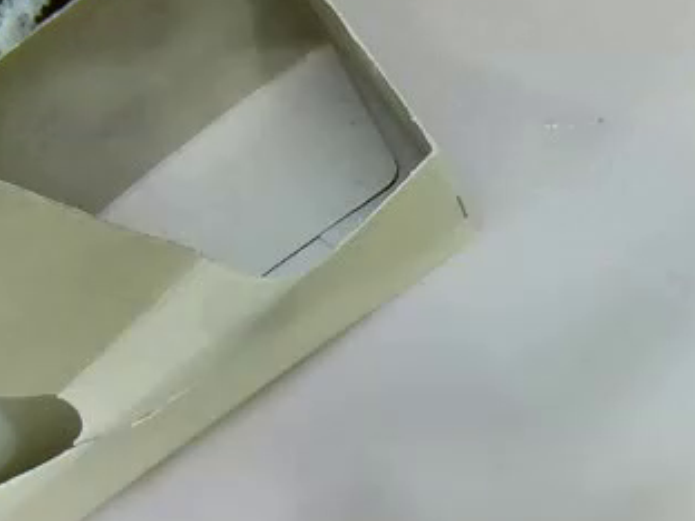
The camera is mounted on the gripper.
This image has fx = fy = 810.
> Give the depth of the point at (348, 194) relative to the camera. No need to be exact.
25 centimetres
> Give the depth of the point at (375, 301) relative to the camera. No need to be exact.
24 centimetres
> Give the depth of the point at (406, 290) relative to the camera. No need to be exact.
24 centimetres
